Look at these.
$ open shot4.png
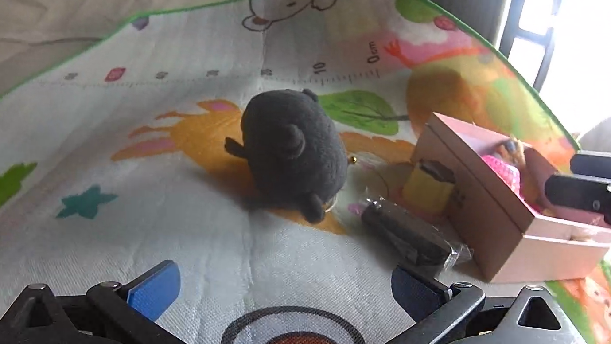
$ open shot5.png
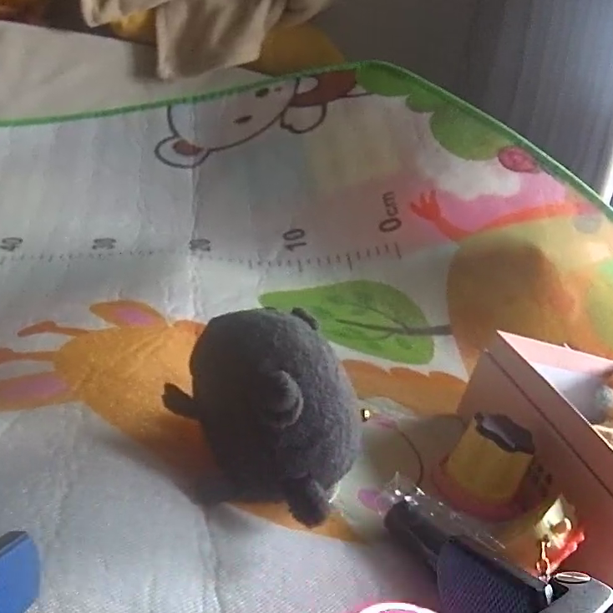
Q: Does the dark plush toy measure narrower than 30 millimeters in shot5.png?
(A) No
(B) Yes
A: A
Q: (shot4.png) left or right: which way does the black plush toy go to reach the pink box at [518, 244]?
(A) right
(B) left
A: A
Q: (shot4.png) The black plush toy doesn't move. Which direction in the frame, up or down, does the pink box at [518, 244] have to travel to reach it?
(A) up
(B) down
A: A
